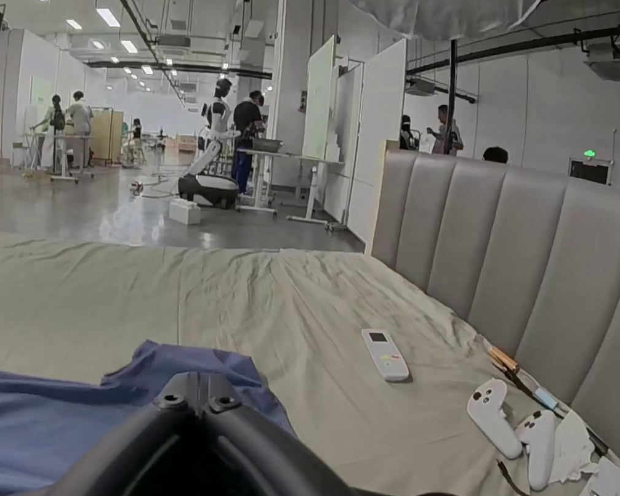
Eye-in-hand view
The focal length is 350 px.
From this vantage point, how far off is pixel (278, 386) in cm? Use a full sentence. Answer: The distance between the lens and pixel (278, 386) is 47 centimetres.
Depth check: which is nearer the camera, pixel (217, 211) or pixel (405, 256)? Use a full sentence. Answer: Depth-wise, of pixel (217, 211) and pixel (405, 256), the nearer is pixel (405, 256).
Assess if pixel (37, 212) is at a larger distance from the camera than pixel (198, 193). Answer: No.
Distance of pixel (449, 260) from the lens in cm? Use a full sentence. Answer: By my estimate, pixel (449, 260) is 82 centimetres from the camera.
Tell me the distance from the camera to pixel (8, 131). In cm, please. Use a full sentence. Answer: Pixel (8, 131) sits 466 centimetres from the camera.
